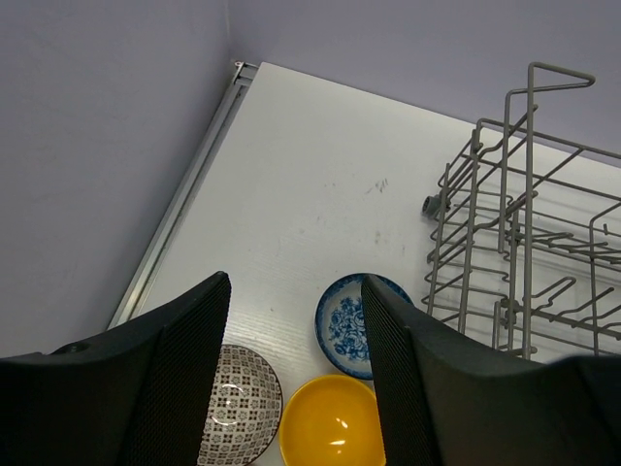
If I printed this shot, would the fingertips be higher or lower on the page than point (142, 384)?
In the shot, the fingertips appear higher than point (142, 384).
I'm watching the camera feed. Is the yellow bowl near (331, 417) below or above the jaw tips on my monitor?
The yellow bowl near (331, 417) appears below the jaw tips in the frame.
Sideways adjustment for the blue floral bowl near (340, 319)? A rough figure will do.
Probably 42 millimeters right.
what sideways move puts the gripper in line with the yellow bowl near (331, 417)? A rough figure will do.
Should be 30 millimeters right.
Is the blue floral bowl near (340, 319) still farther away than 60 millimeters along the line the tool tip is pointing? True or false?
true
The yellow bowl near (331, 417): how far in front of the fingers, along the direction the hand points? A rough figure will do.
I'd say 28 millimeters.
